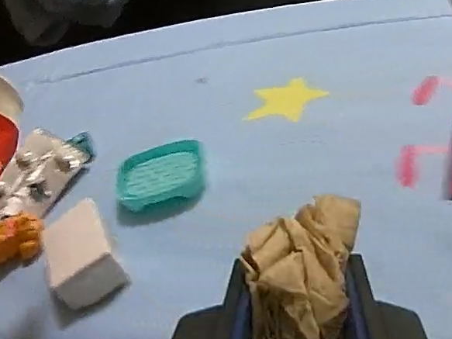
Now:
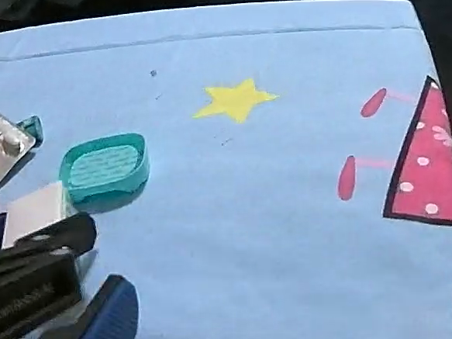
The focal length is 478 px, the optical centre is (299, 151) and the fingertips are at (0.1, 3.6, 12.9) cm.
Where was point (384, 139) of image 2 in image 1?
[439, 125]
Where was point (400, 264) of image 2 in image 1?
out of view
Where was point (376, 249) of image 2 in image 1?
[445, 232]
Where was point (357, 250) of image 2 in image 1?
[426, 234]
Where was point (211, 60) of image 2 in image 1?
[257, 63]
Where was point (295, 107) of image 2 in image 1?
[347, 102]
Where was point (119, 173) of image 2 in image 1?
[178, 179]
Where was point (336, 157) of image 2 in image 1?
[393, 146]
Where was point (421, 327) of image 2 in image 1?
out of view
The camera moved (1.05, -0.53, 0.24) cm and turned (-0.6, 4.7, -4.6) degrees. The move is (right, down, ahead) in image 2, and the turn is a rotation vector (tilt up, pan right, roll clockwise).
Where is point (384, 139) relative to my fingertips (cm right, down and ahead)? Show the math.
In image 1: (439, 125)
Lens distortion: too large to triangulate
Depth: about 25.9 cm
Right of the camera = (x - centre x) * depth / focal length = (384 - 299) * 25.9 / 478 = 4.6 cm
Down from the camera = (y - centre y) * depth / focal length = (139 - 151) * 25.9 / 478 = -0.7 cm
From the fingertips = (right, down, depth) - fingertips = (4.6, -0.7, 25.9) - (0.1, 3.6, 12.9) = (4.5, -4.3, 13.0) cm
Would the fingertips close on that exact spot? no
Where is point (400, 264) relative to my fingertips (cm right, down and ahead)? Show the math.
In image 1: out of view, so can't triangulate
Depth: about 19.8 cm
Right of the camera: about 4.3 cm
Down from the camera: about 4.9 cm
From the fingertips = (right, down, depth) - fingertips = (4.3, 4.9, 19.8) - (0.1, 3.6, 12.9) = (4.2, 1.3, 6.9) cm
Would the fingertips close on that exact spot? no
